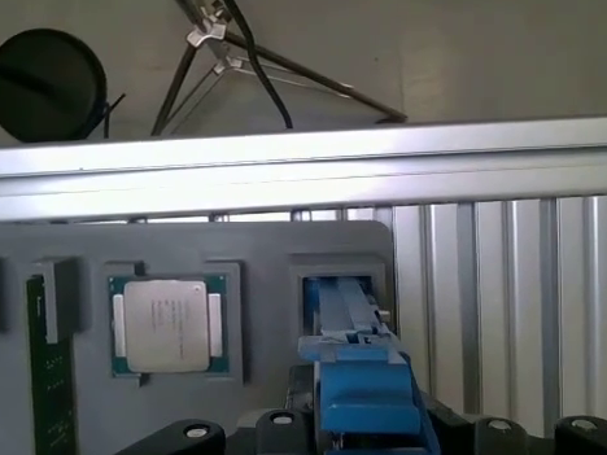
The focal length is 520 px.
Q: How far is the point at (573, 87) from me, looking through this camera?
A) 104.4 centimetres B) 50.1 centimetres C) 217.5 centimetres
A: A) 104.4 centimetres
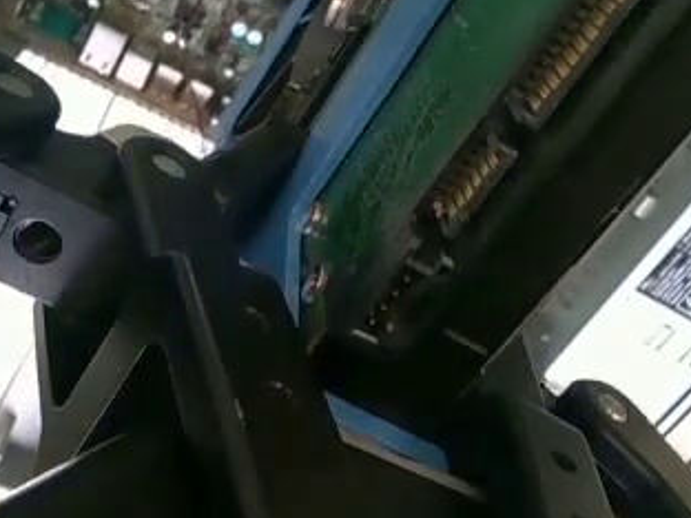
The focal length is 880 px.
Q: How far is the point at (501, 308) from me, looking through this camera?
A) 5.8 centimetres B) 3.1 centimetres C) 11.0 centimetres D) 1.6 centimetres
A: C) 11.0 centimetres
